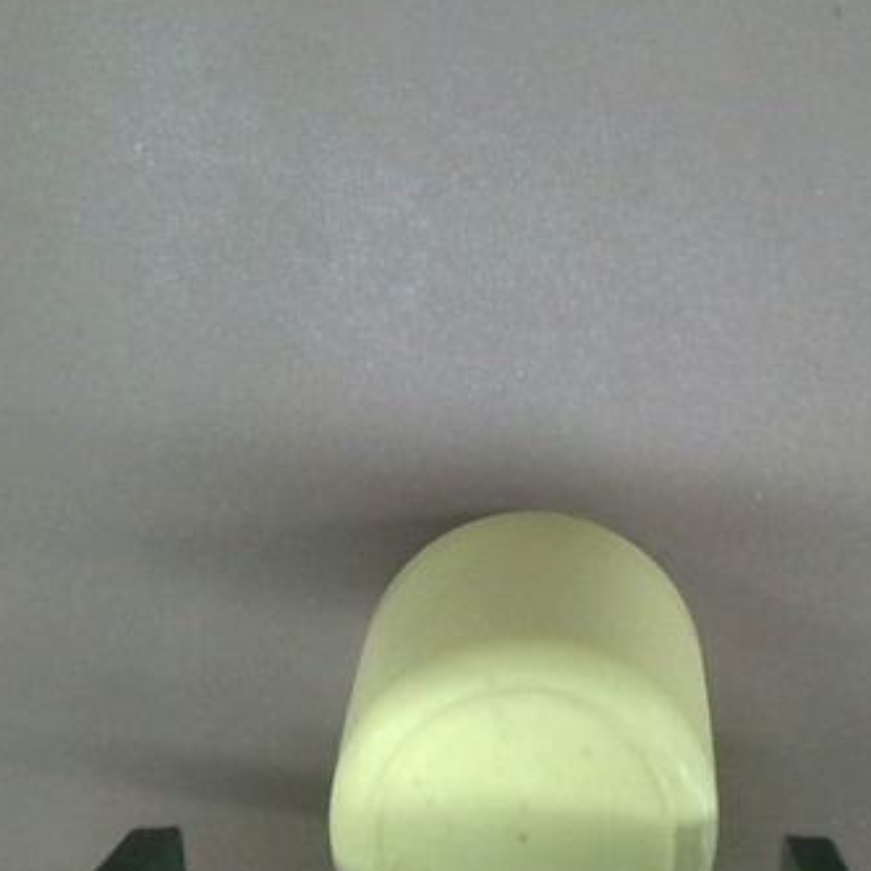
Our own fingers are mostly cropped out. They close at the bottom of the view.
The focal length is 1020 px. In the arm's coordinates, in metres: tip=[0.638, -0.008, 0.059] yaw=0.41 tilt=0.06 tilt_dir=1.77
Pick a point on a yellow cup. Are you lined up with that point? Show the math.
Yellow cup: at (527, 765)
Spot straight below the gripper: (491, 861)
Gap right in the image ≈ 0.007 m
Gap up in the image ≈ 0.024 m
Image right, in the arm's axes = (cos(yaw), sin(yaw)) = (cos(0.41), sin(0.41)) = (0.917, 0.399)
Image up, in the arm's axes = (-sin(yaw), cos(yaw)) = (-0.399, 0.917)
Move = gap right × image right + gap up × image up = 0.007 × (0.917, 0.399) + 0.024 × (-0.399, 0.917) = (-0.003, 0.025) m
New position = tip + move = (0.638, -0.008) + (-0.003, 0.025) = (0.635, 0.017) m
Length of the move = √((-0.003)² + 0.025²) = 0.025 m
Lined up (within 0.02 m)? 0.025 ≥ 0.02, so no
